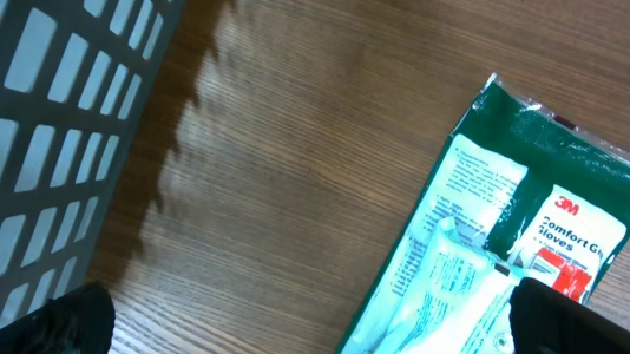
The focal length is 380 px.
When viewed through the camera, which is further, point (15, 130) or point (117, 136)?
point (117, 136)

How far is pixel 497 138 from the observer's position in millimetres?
259

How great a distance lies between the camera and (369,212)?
0.268m

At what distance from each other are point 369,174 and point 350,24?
107 mm

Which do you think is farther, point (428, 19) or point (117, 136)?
point (428, 19)

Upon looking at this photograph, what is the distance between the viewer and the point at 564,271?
9.99 inches

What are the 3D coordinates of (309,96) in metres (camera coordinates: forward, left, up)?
(0.268, 0.004, 0.057)

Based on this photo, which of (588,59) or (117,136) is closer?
(117,136)

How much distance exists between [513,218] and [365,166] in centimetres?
10.4

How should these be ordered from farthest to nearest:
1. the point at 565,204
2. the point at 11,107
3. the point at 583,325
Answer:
the point at 565,204, the point at 11,107, the point at 583,325

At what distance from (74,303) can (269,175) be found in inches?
7.53

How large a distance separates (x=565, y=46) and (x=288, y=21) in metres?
0.199

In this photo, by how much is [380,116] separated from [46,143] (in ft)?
0.642

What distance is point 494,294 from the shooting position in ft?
0.769

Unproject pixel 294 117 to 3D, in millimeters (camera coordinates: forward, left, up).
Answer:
(268, 14, 42)

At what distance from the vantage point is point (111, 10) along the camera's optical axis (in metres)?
0.160

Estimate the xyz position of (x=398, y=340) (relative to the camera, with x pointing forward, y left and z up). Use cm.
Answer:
(24.6, -5.3, -10.4)

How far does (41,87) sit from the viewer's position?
13.4 centimetres

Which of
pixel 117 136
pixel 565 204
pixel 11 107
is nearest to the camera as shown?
pixel 11 107

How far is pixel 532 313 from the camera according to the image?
0.079 meters

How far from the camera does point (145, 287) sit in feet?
0.877

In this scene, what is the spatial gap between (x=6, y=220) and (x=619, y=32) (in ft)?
1.240

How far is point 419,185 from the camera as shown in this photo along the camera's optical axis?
0.269 metres
